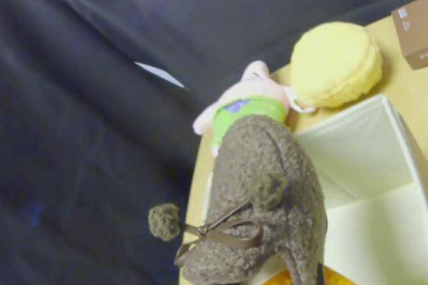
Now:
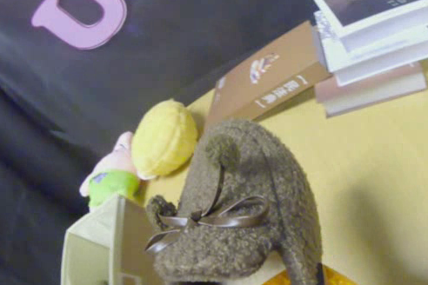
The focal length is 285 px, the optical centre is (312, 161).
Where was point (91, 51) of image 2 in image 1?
out of view
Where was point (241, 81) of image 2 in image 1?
out of view
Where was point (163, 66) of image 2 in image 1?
out of view
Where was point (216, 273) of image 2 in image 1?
on the gripper
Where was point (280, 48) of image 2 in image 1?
out of view
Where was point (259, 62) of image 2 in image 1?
out of view
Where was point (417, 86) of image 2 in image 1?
out of view
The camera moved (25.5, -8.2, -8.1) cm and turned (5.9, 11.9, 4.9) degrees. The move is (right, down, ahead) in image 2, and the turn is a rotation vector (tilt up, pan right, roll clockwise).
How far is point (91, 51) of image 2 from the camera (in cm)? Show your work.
Same point in image 1: out of view, so can't triangulate
Depth by eye ≈ 61.3 cm
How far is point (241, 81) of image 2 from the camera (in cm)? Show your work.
Same point in image 1: out of view, so can't triangulate
Depth by eye ≈ 53.5 cm
